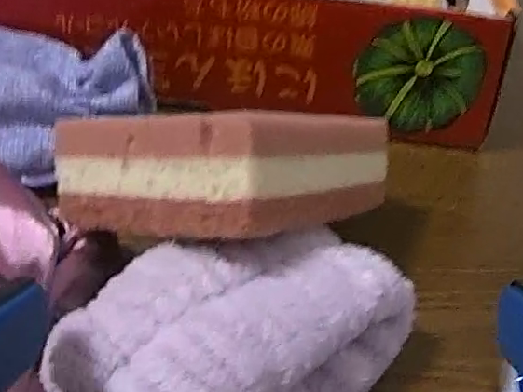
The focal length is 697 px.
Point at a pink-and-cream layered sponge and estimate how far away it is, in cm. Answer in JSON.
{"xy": [223, 173], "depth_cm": 17.2}
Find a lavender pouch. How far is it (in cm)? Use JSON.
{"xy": [4, 98], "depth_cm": 26.6}
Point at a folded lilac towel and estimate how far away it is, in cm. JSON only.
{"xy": [228, 350], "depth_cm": 15.7}
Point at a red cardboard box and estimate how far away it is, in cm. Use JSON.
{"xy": [181, 37], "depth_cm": 31.1}
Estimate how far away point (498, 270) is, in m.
0.25
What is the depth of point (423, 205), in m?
0.29
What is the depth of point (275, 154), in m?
0.18
